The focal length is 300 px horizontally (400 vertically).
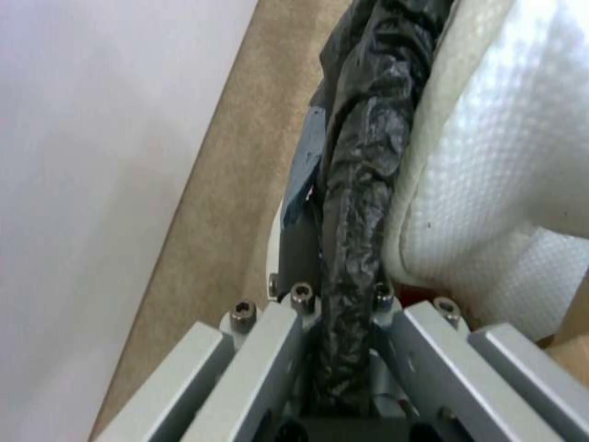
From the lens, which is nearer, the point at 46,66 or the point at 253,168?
the point at 46,66

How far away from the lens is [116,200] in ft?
1.15

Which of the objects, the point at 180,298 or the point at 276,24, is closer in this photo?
the point at 180,298

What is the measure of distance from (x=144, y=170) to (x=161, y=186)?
4.8cm

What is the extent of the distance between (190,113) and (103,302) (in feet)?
0.79

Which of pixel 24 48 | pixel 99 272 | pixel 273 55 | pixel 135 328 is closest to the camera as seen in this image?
pixel 24 48

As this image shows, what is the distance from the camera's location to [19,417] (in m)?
0.29

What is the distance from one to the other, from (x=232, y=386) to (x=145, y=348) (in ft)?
1.42

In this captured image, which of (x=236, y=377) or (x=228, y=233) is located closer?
(x=236, y=377)

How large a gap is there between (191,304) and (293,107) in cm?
33.0

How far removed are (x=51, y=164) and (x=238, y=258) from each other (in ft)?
0.87

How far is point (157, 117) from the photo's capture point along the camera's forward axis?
39.8 centimetres

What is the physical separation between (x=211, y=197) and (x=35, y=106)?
11.38 inches

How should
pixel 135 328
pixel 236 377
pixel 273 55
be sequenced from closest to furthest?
pixel 236 377 < pixel 135 328 < pixel 273 55

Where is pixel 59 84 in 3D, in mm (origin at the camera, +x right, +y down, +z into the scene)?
(-198, -86, 253)

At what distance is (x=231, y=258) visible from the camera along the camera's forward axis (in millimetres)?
482

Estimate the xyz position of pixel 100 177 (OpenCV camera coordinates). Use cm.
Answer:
(-20.6, -3.4, 31.8)

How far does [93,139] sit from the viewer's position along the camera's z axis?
0.30m

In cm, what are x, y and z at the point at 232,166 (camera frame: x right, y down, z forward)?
(-11.1, -7.3, 53.9)

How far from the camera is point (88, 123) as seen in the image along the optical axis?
290mm

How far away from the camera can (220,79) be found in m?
0.56

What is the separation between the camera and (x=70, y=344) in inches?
12.95

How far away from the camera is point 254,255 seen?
0.48 m
